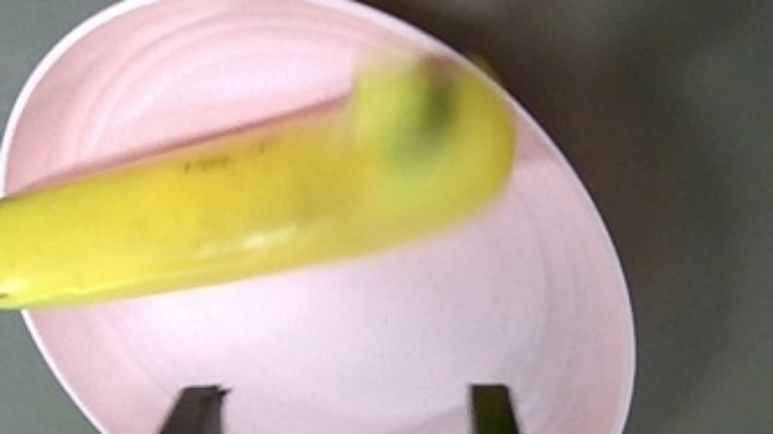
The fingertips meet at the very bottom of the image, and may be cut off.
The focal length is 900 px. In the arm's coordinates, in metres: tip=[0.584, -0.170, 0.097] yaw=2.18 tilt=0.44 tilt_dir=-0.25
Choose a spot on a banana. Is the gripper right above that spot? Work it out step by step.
Banana: at (374, 170)
Spot straight below the gripper: (480, 184)
Offset right in the image ≈ -0.012 m
Offset up in the image ≈ 0.026 m
Image right, in the arm's axes = (cos(yaw), sin(yaw)) = (cos(2.18), sin(2.18)) = (-0.572, 0.820)
Image up, in the arm's axes = (-sin(yaw), cos(yaw)) = (-0.820, -0.572)
Move = offset right × image right + offset up × image up = -0.012 × (-0.572, 0.820) + 0.026 × (-0.820, -0.572) = (-0.014, -0.025) m
Target = tip + move = (0.584, -0.170) + (-0.014, -0.025) = (0.570, -0.195) m
Distance to move = √((-0.014)² + (-0.025)²) = 0.029 m
Lined up (within 0.02 m)? 0.029 ≥ 0.02, so no
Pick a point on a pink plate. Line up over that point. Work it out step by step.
Pink plate: at (347, 360)
Spot straight below the gripper: (480, 184)
Offset right in the image ≈ -0.041 m
Offset up in the image ≈ -0.067 m
Image right, in the arm's axes = (cos(yaw), sin(yaw)) = (cos(2.18), sin(2.18)) = (-0.572, 0.820)
Image up, in the arm's axes = (-sin(yaw), cos(yaw)) = (-0.820, -0.572)
Move = offset right × image right + offset up × image up = -0.041 × (-0.572, 0.820) + (-0.067) × (-0.820, -0.572) = (0.078, 0.005) m
Target = tip + move = (0.584, -0.170) + (0.078, 0.005) = (0.662, -0.165) m
Distance to move = √(0.078² + 0.005²) = 0.078 m
Lined up before the move (within 0.02 m)? 0.078 ≥ 0.02, so no
